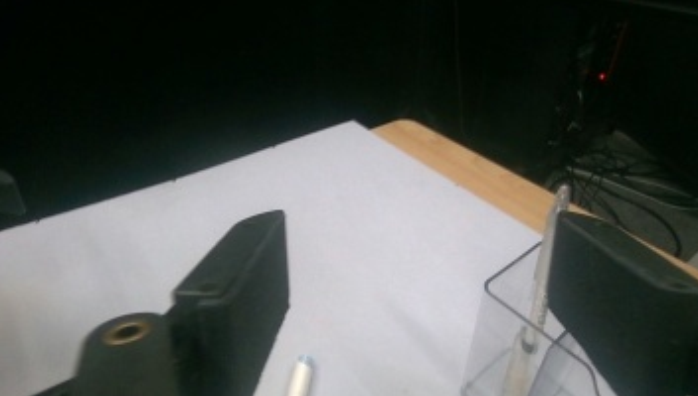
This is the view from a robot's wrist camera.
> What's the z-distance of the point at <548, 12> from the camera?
142.1 cm.
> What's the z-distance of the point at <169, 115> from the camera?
104.0 cm.
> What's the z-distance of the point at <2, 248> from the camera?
39.6 cm.
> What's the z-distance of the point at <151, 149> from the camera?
103.9 cm.
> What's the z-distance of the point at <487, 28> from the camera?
151.9 cm.
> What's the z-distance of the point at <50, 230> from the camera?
41.6 cm.
